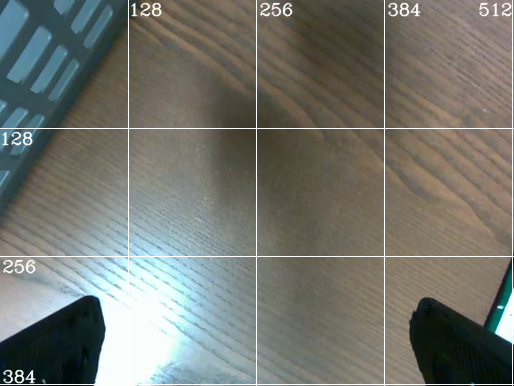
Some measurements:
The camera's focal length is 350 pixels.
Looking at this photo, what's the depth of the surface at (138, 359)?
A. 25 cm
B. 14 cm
A
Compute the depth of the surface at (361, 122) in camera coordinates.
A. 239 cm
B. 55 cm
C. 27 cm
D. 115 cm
C
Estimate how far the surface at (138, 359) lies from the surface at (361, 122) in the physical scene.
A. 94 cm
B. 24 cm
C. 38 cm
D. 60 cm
B
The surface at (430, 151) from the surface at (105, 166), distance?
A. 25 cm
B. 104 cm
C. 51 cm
A
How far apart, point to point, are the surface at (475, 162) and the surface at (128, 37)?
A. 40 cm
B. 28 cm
B
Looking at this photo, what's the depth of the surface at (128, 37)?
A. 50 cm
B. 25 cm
B
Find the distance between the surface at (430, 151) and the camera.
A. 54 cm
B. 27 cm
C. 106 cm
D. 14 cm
B
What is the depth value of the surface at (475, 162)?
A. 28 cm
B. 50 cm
A
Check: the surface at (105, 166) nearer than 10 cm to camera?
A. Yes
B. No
B
